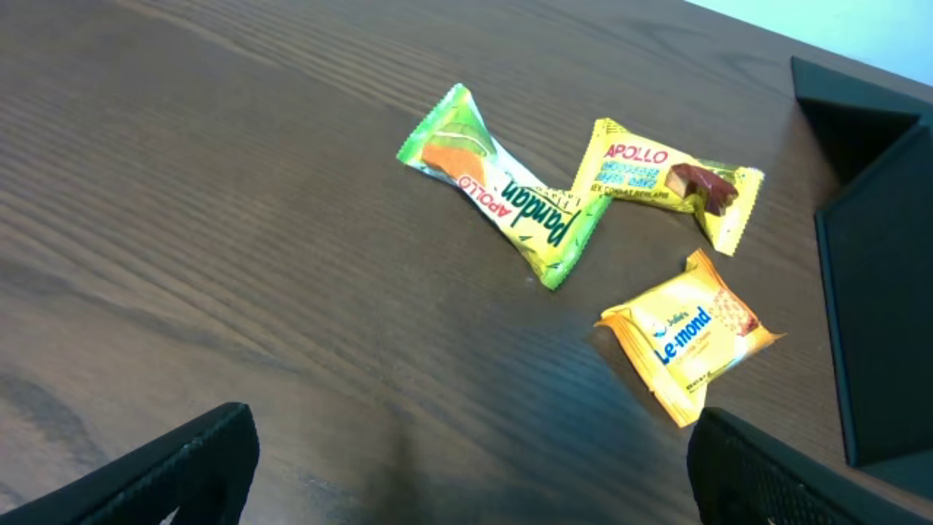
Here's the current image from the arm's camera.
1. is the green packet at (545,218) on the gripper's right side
Yes
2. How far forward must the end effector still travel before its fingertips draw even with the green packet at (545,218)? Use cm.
15.5 centimeters
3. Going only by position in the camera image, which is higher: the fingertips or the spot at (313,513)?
The fingertips
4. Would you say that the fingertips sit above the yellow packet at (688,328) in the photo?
No
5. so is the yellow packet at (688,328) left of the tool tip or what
No
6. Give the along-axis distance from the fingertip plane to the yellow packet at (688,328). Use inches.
4.4 inches
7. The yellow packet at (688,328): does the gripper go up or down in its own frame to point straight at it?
Down
